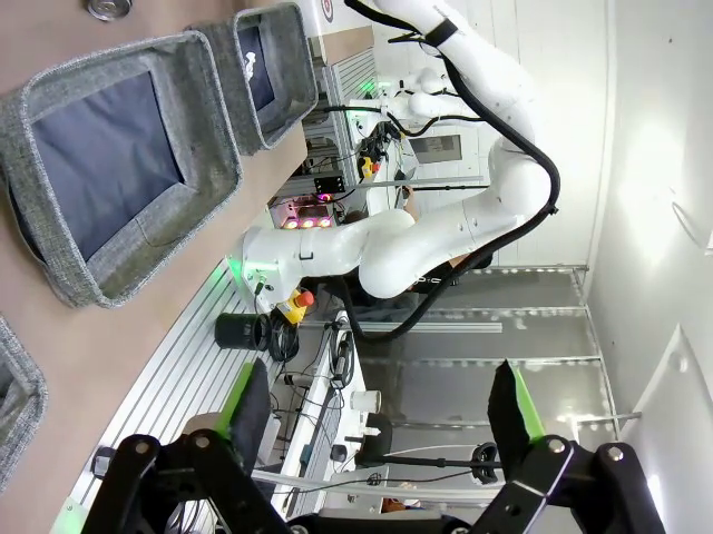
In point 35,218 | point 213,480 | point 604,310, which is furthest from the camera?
point 604,310

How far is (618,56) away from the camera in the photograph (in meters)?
2.352

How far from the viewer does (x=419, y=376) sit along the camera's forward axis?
10.680ft

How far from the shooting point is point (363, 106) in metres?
1.710

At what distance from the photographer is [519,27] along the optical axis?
2.491 meters

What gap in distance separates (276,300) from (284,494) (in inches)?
19.19

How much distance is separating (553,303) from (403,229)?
129.05 inches

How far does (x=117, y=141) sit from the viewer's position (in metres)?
0.387

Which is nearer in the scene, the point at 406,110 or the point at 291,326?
the point at 291,326

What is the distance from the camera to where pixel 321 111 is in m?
1.767

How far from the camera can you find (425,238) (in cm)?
77.0

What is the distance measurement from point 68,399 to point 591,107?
354.5 cm

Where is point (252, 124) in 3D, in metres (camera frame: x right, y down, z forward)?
(-0.156, -0.214, 0.546)

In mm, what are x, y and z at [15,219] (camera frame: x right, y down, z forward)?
(-311, -47, 267)

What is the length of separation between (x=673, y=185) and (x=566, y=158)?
1.201 meters

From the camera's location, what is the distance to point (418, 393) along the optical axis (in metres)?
3.144

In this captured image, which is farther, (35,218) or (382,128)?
(382,128)

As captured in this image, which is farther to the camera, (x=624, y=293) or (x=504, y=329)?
(x=504, y=329)

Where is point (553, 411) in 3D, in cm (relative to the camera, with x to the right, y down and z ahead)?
(154.9, 111.9, 286.9)

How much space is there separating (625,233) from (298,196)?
251.1 centimetres

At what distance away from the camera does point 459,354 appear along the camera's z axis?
3.352 meters

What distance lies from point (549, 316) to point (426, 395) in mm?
1403

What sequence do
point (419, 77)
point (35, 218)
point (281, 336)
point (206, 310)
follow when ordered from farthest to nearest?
point (419, 77) > point (281, 336) > point (206, 310) > point (35, 218)
